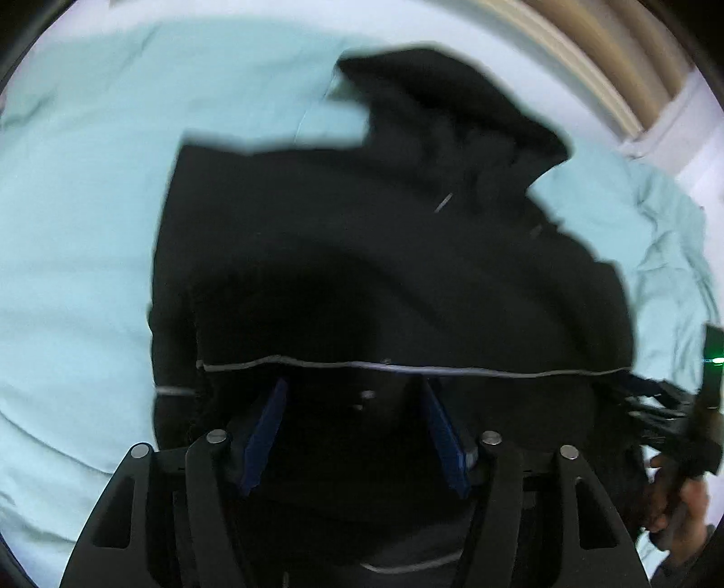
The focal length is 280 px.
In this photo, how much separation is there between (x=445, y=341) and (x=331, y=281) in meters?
0.07

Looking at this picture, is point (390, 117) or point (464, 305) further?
point (390, 117)

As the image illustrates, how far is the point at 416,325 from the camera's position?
0.474ft

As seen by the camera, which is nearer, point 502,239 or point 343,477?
point 343,477

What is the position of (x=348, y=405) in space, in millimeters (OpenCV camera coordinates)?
(-5, 46, 121)

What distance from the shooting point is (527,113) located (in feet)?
0.79

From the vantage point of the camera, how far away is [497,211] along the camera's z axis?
0.718ft

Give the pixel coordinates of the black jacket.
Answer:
[362,253]

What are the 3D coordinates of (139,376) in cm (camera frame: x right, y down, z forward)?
(-13.6, 4.4, 12.8)

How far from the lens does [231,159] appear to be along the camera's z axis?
0.16 m

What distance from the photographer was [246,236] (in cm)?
14.4

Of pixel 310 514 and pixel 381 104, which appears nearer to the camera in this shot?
pixel 310 514

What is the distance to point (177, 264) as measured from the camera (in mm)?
133

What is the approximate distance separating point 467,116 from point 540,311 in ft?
0.80

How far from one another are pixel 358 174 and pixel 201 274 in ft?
0.41

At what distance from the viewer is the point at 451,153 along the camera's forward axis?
227 mm

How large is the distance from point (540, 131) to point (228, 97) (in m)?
0.37

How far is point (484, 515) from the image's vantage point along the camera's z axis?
0.04m
